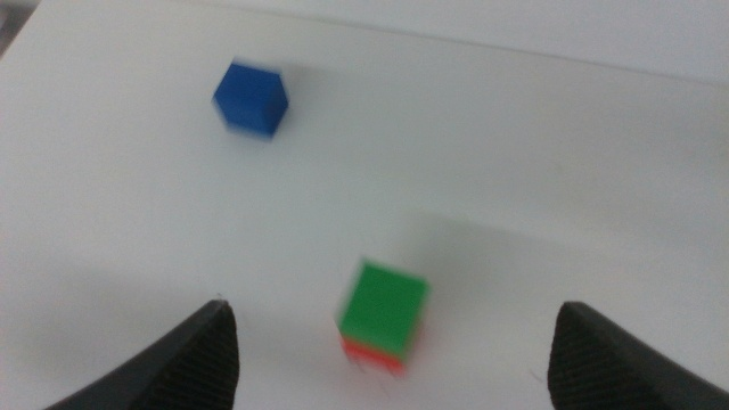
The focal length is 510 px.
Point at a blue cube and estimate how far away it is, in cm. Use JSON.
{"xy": [252, 100], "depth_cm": 47.4}
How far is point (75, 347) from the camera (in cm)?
43.8
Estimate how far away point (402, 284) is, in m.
0.347
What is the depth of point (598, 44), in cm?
53.4
